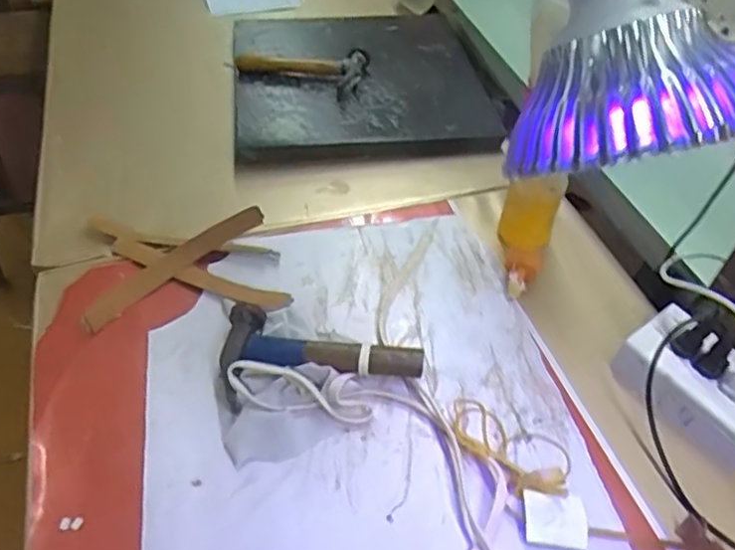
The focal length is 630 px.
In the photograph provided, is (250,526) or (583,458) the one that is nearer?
(250,526)

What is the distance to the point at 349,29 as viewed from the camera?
888 millimetres

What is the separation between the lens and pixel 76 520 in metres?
0.424

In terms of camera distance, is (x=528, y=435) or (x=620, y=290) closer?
(x=528, y=435)

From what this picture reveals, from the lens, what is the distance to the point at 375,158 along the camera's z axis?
27.70 inches

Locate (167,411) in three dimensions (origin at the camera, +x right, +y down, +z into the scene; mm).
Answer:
(-152, 103, 483)

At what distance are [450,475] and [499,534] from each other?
52mm

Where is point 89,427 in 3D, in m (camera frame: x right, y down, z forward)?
(-0.207, 0.113, 0.474)

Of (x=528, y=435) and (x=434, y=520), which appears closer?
(x=434, y=520)

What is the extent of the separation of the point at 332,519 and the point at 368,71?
0.556 metres

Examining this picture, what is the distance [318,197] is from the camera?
0.671 m

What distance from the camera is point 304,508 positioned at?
1.439 ft

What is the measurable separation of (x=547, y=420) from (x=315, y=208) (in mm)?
317

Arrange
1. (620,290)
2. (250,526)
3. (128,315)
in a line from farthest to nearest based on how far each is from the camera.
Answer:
(620,290), (128,315), (250,526)

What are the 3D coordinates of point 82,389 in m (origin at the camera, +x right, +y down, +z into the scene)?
(-0.220, 0.088, 0.491)

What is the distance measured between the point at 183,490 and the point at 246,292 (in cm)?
18.3

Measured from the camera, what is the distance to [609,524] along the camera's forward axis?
0.433 meters

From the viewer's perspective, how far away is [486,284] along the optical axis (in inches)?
22.98

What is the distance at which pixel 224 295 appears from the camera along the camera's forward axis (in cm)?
55.9

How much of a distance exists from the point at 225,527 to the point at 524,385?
25.2cm

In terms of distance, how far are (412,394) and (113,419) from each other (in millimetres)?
227

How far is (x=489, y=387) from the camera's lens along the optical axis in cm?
51.1

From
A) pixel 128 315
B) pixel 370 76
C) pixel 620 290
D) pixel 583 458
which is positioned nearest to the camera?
pixel 583 458
